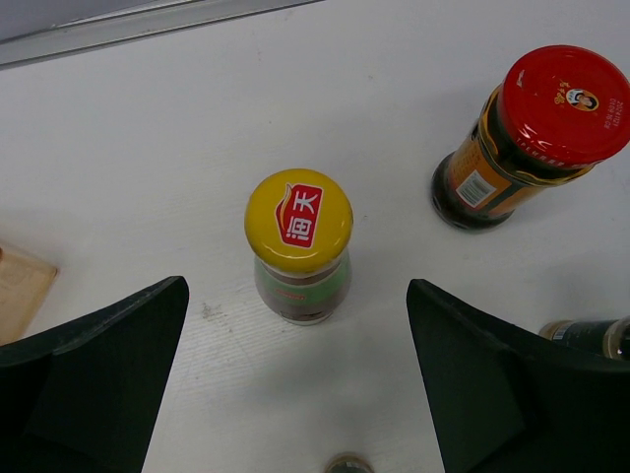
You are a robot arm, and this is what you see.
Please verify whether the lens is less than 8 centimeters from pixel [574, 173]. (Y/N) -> N
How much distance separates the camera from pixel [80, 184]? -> Around 31.6 centimeters.
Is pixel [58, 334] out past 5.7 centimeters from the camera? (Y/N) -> Y
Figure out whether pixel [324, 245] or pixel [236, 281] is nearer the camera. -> Pixel [324, 245].
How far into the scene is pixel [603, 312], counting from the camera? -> 29.1 centimeters from the camera.
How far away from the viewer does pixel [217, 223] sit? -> 30.8 centimeters or so.
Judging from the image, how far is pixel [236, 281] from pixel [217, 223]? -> ~5.0 centimeters
